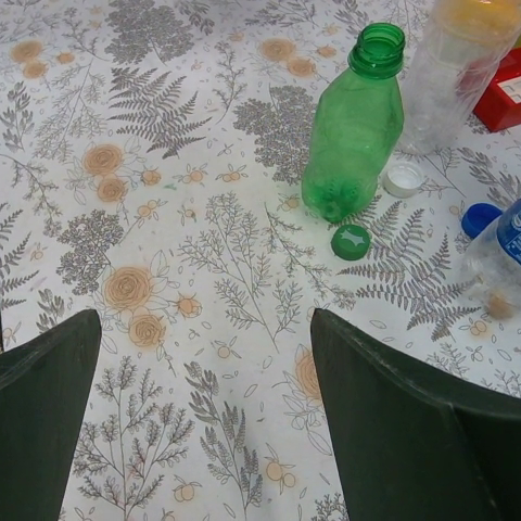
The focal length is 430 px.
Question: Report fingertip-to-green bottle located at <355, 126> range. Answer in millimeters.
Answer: 194 millimetres.

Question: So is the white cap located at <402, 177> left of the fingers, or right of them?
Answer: Right.

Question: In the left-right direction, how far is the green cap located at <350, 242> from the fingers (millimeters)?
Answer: Right 116 millimetres.

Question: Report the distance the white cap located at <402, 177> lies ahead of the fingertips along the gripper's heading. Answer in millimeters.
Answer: 222 millimetres.

